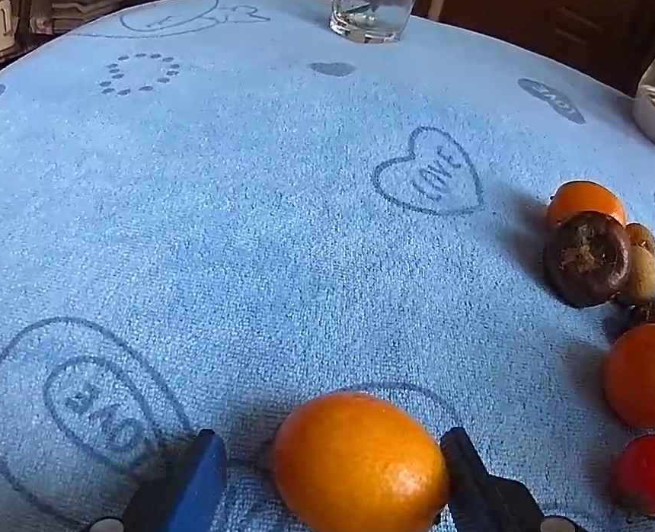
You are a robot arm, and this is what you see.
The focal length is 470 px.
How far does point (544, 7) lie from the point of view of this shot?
About 1.464 m.
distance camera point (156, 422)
Looks like 0.119 m.
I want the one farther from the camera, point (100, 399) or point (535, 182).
Point (535, 182), by depth.
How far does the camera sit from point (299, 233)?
Roughly 0.186 m from the viewpoint.
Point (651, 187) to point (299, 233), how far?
Around 0.286 m.
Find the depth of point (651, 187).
About 0.296 m from the camera.
